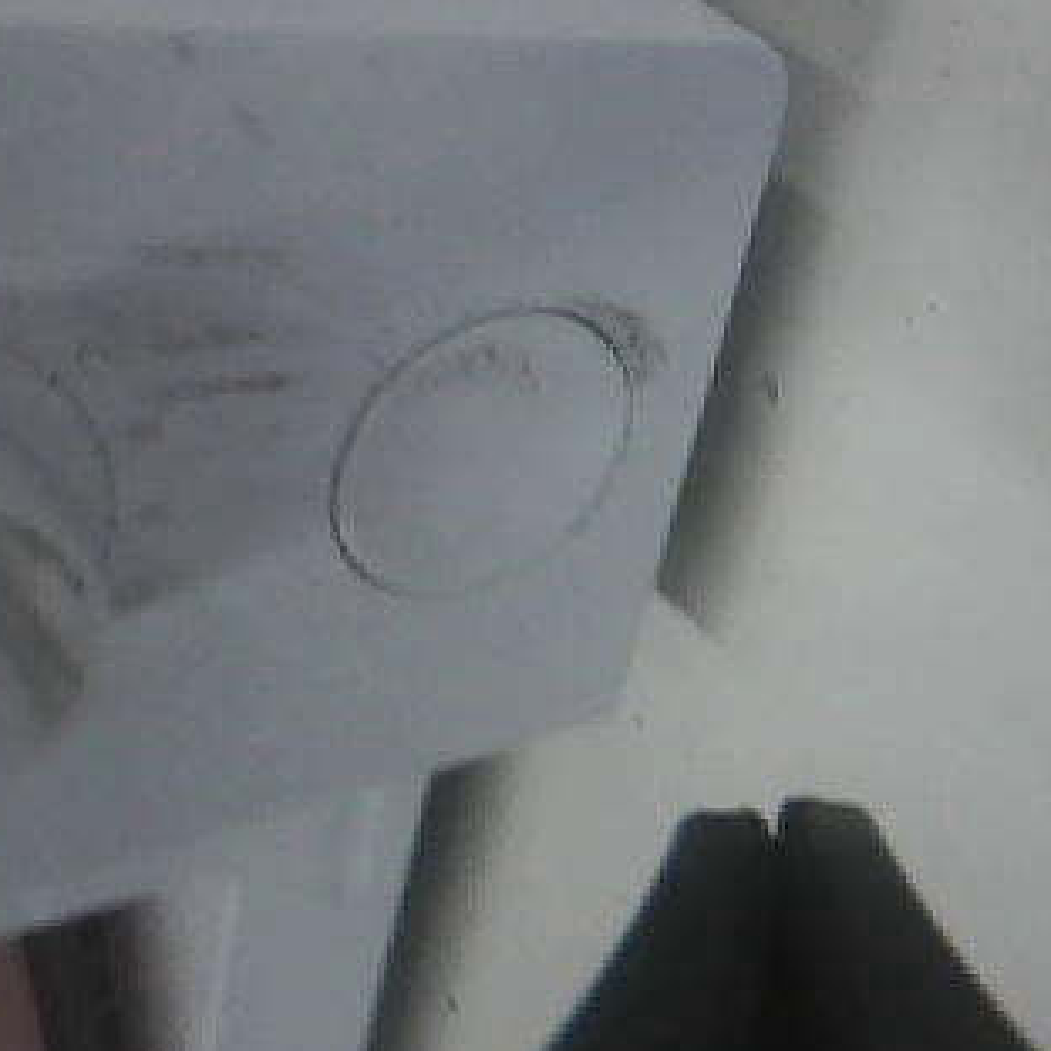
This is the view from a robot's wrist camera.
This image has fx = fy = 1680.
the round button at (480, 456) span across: 0.034 metres
